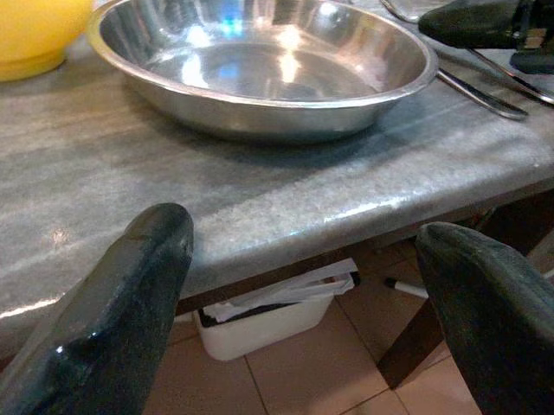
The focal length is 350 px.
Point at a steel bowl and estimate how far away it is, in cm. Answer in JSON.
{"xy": [259, 69], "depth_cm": 20.0}
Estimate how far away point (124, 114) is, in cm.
15.4
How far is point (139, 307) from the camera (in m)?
0.065
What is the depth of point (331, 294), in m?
0.679
